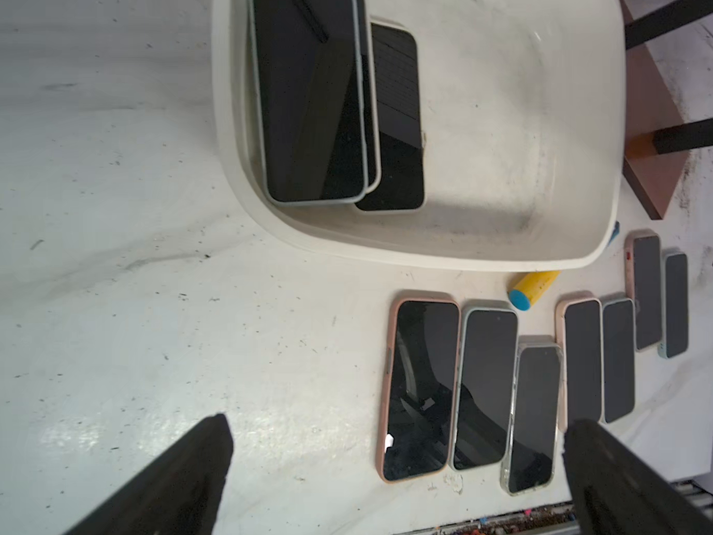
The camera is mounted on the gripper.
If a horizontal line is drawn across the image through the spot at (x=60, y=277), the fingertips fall below it.
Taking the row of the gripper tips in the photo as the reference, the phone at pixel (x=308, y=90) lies above it.
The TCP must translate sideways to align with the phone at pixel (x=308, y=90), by 6.7 centimetres to the left.
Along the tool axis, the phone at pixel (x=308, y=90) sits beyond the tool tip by 20.8 centimetres.
